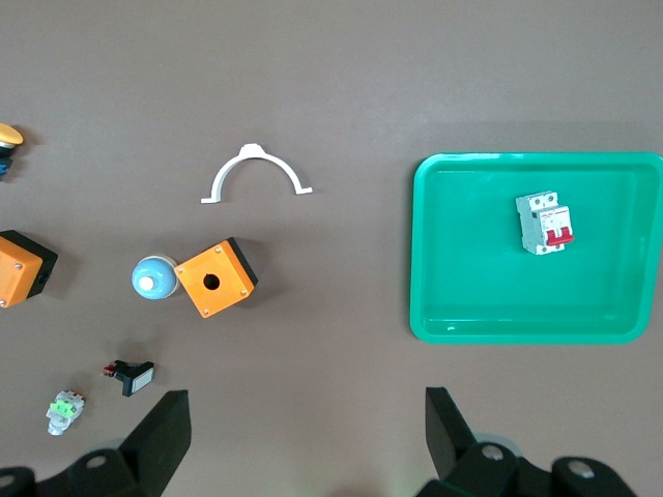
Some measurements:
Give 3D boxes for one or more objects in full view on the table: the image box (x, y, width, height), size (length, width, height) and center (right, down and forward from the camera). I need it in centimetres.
1. orange box: [176, 238, 82, 80], [8.1, 7.7, 6.5], [-14.9, 3.5, 55.1] cm
2. white plastic arch handle: [201, 144, 112, 60], [14.4, 7.0, 2.1], [-10.3, -10.3, 54.5] cm

